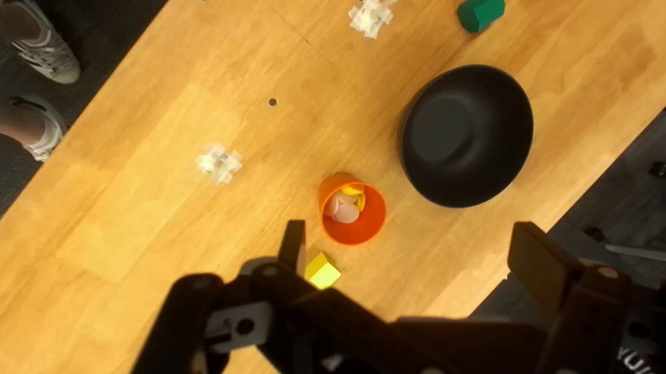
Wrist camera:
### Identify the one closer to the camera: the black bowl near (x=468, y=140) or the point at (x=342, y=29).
point at (x=342, y=29)

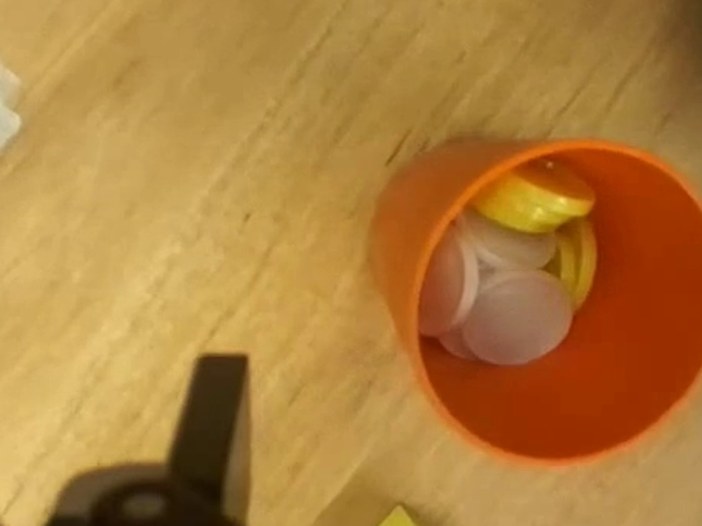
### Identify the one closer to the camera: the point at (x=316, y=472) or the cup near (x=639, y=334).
cup near (x=639, y=334)

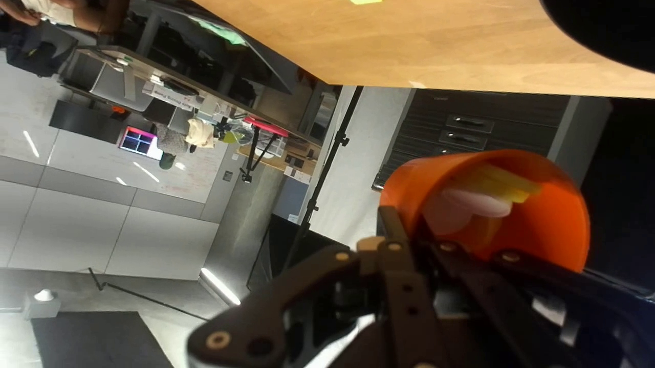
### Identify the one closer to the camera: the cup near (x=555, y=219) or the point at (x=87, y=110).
cup near (x=555, y=219)

